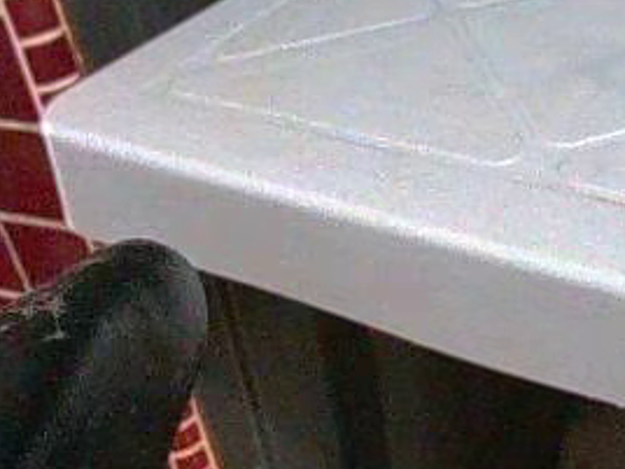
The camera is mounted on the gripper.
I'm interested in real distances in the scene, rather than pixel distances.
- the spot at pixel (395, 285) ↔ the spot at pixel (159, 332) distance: 7.1 inches
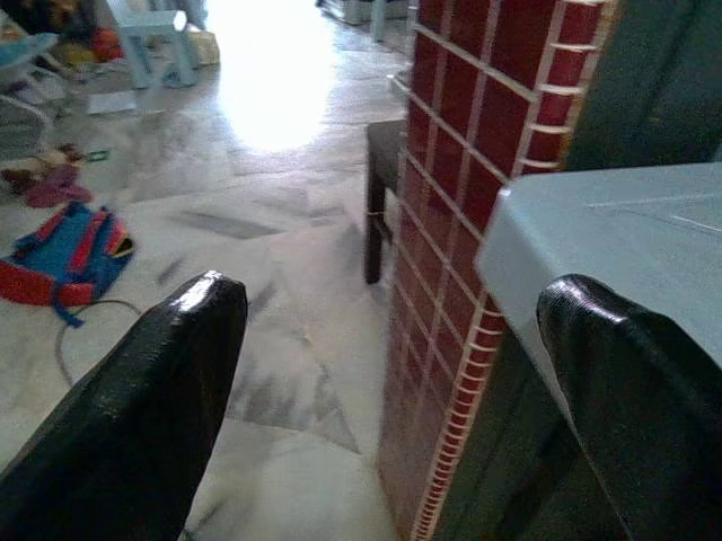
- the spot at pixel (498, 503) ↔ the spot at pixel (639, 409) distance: 23.9 inches
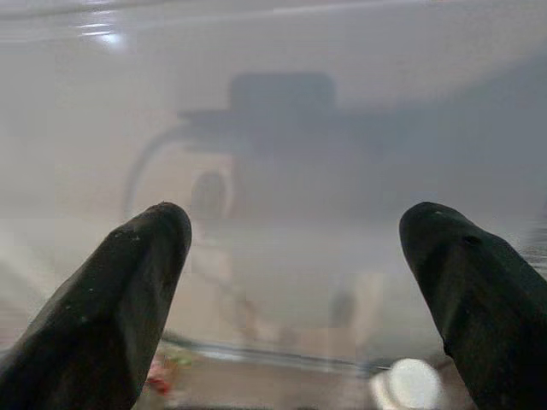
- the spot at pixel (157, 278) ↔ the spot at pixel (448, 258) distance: 2.5 inches
